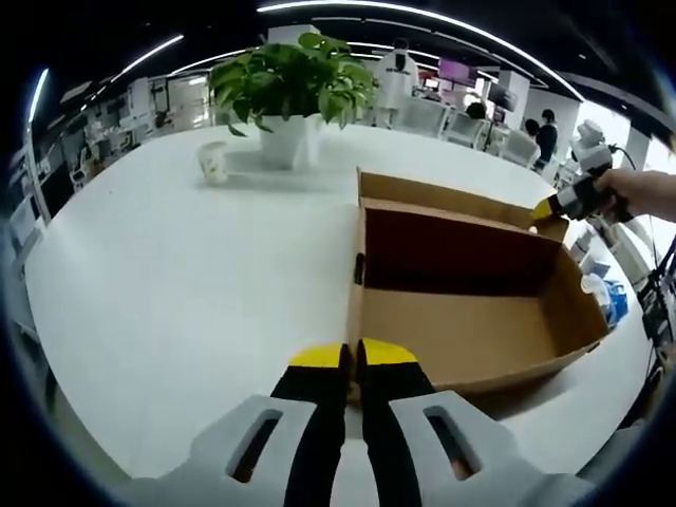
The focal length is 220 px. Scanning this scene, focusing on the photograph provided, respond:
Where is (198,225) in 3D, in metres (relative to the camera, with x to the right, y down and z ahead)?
(-0.245, -0.031, 0.307)

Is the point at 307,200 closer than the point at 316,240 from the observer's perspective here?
No

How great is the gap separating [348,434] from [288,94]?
0.492 meters

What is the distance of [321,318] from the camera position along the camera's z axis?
216mm

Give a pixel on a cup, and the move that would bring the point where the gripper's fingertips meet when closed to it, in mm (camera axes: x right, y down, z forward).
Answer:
[212,164], offset (-273, -215, 254)

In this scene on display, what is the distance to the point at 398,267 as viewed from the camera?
0.797 feet

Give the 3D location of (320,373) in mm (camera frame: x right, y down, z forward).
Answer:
(-11, 51, 78)

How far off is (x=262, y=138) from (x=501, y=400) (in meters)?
0.597

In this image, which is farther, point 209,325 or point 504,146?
point 504,146

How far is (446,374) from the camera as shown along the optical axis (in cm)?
16.6

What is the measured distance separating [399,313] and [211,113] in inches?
220.79

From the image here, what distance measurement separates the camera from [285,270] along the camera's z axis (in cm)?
25.8

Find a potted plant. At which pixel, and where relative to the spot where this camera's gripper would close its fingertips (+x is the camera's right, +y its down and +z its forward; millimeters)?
(287, 90), offset (-108, -337, 210)

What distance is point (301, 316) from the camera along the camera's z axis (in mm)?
215

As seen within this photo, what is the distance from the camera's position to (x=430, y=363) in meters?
0.176

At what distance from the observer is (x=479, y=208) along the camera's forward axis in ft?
1.147

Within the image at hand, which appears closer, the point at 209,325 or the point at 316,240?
the point at 209,325

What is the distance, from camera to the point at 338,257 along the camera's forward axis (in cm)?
28.2

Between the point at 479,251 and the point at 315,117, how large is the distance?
0.395m

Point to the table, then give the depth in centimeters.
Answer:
(180,275), 23.1 centimeters

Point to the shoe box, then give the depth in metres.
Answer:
(470, 306), 0.227 metres
